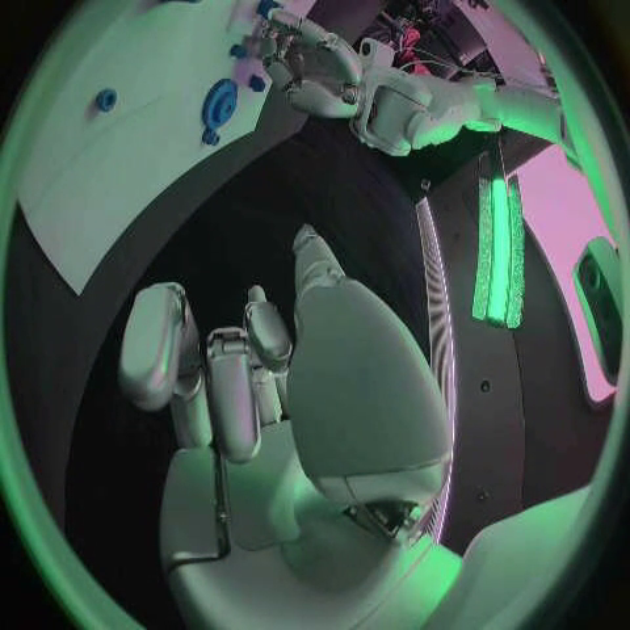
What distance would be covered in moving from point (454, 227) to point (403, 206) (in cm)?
66.8

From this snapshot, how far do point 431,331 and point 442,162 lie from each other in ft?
6.320

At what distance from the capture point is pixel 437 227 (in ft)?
5.438

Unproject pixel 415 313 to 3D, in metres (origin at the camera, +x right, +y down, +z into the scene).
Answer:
(0.836, -0.012, 1.261)

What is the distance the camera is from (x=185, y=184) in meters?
0.211

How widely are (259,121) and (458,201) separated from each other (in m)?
2.283

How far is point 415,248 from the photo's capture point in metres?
1.637

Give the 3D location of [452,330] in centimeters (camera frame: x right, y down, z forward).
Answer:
(113.2, 9.6, 114.4)

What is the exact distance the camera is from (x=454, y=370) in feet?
3.317

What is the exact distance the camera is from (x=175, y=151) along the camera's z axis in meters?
0.144

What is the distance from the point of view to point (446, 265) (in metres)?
1.393

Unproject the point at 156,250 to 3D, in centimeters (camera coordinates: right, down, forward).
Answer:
(-25.2, -8.6, 22.2)

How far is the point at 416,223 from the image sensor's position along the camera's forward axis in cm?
195.1

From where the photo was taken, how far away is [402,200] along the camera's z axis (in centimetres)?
192.3

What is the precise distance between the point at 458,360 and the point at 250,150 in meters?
1.517

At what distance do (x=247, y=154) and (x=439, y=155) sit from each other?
264.6 centimetres

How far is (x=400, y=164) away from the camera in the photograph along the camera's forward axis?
78.10 inches

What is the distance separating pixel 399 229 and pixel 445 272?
56.5cm
